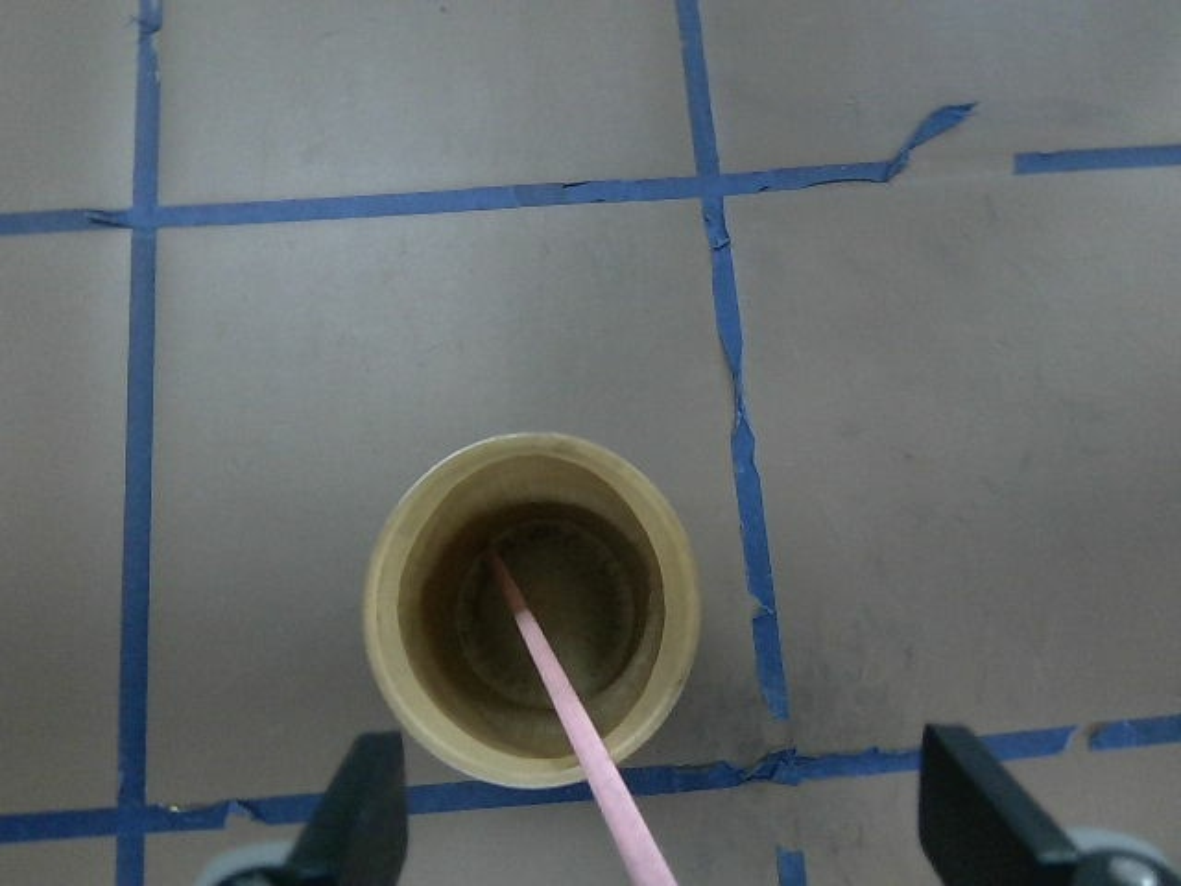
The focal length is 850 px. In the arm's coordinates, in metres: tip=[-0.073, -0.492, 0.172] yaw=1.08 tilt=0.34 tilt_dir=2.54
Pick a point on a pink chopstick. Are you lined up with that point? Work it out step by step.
Pink chopstick: at (554, 683)
Where the gripper would land: (640, 736)
Gap right in the image ≈ -0.021 m
Gap up in the image ≈ 0.012 m
Image right, in the arm's axes = (cos(yaw), sin(yaw)) = (cos(1.08), sin(1.08)) = (0.471, 0.882)
Image up, in the arm's axes = (-sin(yaw), cos(yaw)) = (-0.882, 0.471)
Move = gap right × image right + gap up × image up = -0.021 × (0.471, 0.882) + 0.012 × (-0.882, 0.471) = (-0.020, -0.013) m
Goal = tip + move = (-0.073, -0.492) + (-0.020, -0.013) = (-0.093, -0.505) m
Distance to move = √((-0.020)² + (-0.013)²) = 0.024 m
Lined up (within 0.02 m)? 0.024 ≥ 0.02, so no
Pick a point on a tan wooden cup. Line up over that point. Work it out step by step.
Tan wooden cup: at (399, 626)
Where the gripper would land: (640, 736)
Gap right in the image ≈ -0.059 m
Gap up in the image ≈ 0.026 m
Image right, in the arm's axes = (cos(yaw), sin(yaw)) = (cos(1.08), sin(1.08)) = (0.471, 0.882)
Image up, in the arm's axes = (-sin(yaw), cos(yaw)) = (-0.882, 0.471)
Move = gap right × image right + gap up × image up = -0.059 × (0.471, 0.882) + 0.026 × (-0.882, 0.471) = (-0.051, -0.040) m
Goal = tip + move = (-0.073, -0.492) + (-0.051, -0.040) = (-0.124, -0.532) m
Distance to move = √((-0.051)² + (-0.040)²) = 0.065 m
Already lined up (within 0.02 m)? 0.065 ≥ 0.02, so no
